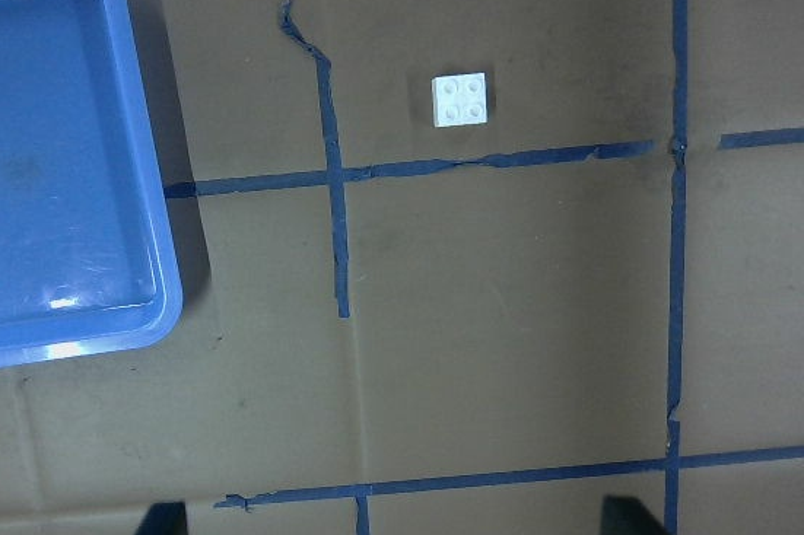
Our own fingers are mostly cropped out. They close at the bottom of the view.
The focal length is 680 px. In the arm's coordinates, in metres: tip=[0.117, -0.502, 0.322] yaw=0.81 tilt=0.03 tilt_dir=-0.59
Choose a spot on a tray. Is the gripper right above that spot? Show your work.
Tray: at (18, 354)
Going straight down, the gripper lands at: (355, 284)
Offset right in the picture ≈ -0.234 m
Offset up in the picture ≈ -0.040 m
Picture right, in the arm's axes = (cos(yaw), sin(yaw)) = (cos(0.81), sin(0.81)) = (0.689, 0.724)
Picture up, in the arm's axes = (-sin(yaw), cos(yaw)) = (-0.724, 0.689)
Move = offset right × picture right + offset up × picture up = -0.234 × (0.689, 0.724) + (-0.040) × (-0.724, 0.689) = (-0.132, -0.197) m
New position = tip + move = (0.117, -0.502) + (-0.132, -0.197) = (-0.015, -0.699) m
Distance to move = √((-0.132)² + (-0.197)²) = 0.237 m
Lined up (within 0.02 m)? 0.237 ≥ 0.02, so no
